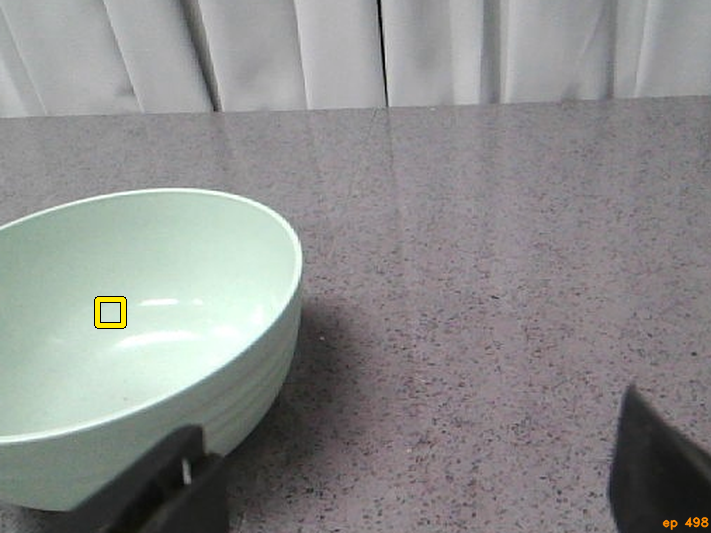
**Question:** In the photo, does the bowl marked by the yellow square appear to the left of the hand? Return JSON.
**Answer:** {"result": true}

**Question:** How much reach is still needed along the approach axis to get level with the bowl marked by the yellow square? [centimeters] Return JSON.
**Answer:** {"result_cm": 28.9}

